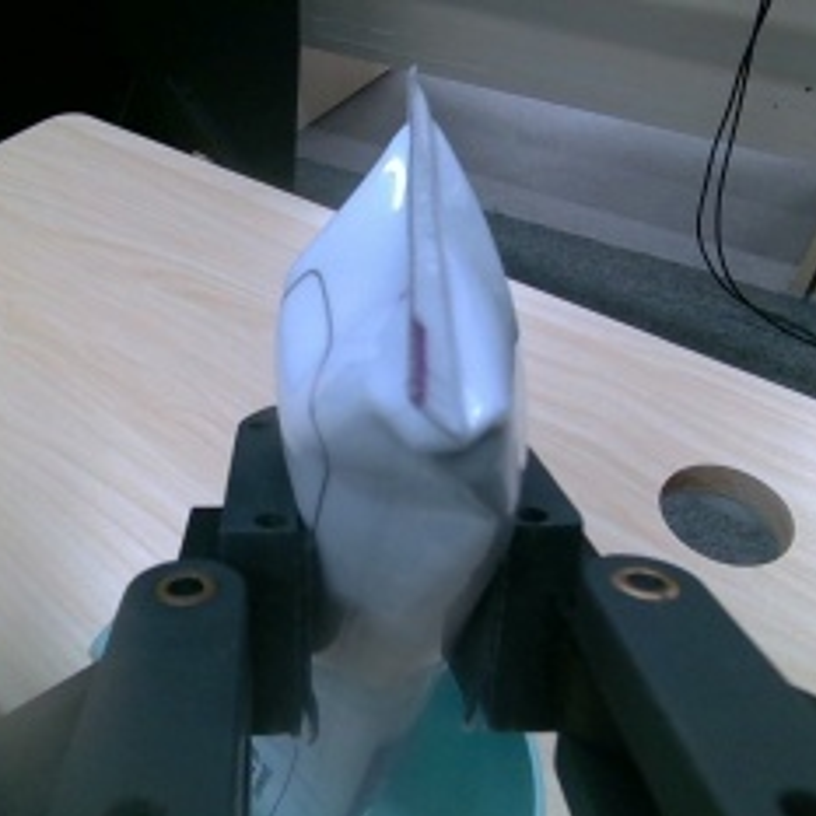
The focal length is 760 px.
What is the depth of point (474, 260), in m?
0.07
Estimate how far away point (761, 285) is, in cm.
140.6
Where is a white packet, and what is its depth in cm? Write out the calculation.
Location: (397, 330)
Edges: (285, 451), (523, 464)
Size in the image = sqrt((523 - 285)**2 + (464 - 451)**2) = 238 px
True size ~ 2.4 cm
Distance = focal length * true size / size in the image = 760 * 2.4 / 238 = 7.7 cm
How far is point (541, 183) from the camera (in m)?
1.69
